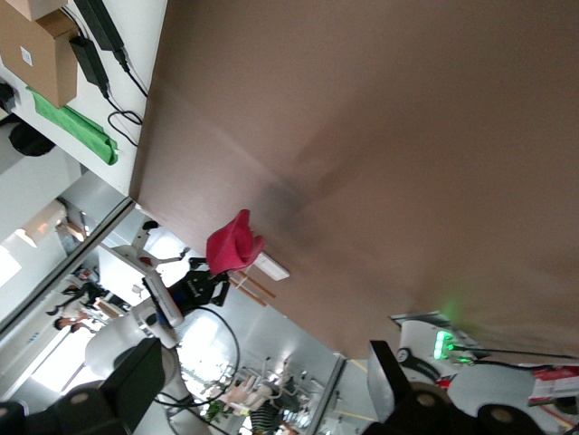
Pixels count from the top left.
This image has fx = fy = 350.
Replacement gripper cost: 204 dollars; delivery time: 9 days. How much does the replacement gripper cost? The replacement gripper costs 204 dollars.
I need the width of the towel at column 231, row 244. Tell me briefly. For the towel at column 231, row 244, the width is 12.0cm.
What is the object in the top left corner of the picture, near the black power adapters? It is a brown cardboard box with a small white label on it.
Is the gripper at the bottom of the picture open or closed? The gripper is open, with its two dark fingers spread wide apart.
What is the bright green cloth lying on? A white surface
